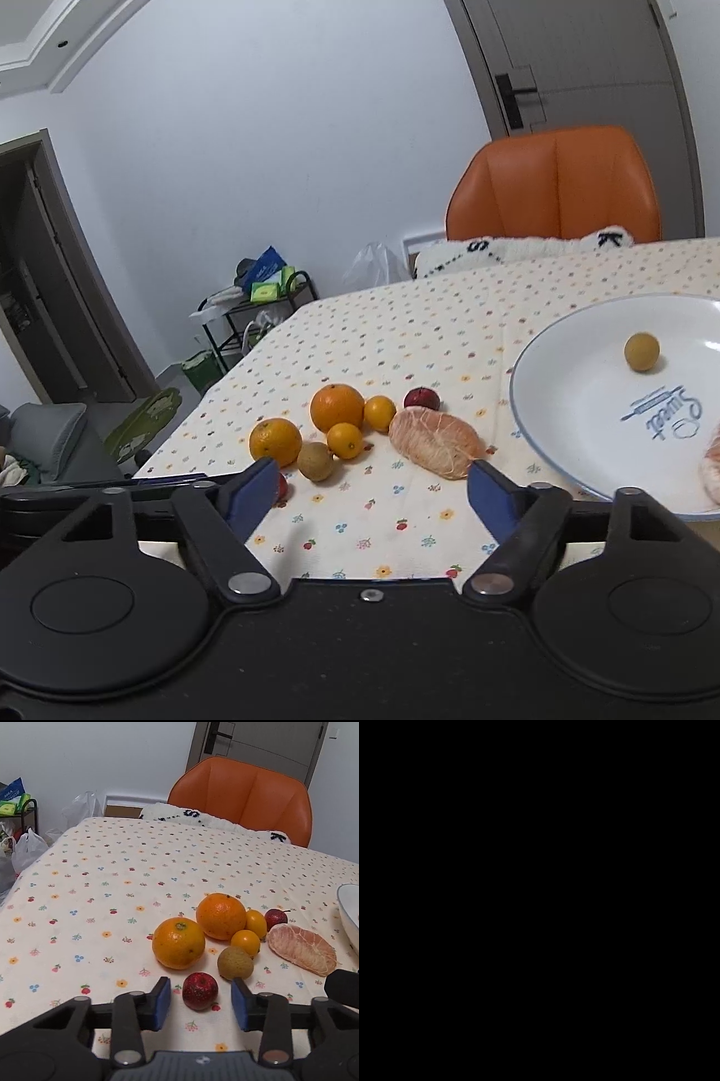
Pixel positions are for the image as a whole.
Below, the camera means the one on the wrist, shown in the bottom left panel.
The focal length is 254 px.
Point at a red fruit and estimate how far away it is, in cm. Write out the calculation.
Location: (200, 991)
Opposite edges: (200, 972), (200, 1011)
Size in the image = 1011 - 972 = 39 px
True size ≈ 2.6 cm
Distance = focal length · true size / size in the image = 254 · 2.6 / 39 = 16.9 cm
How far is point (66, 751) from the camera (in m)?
1.18
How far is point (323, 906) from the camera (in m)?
0.33
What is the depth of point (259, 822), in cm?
78.7
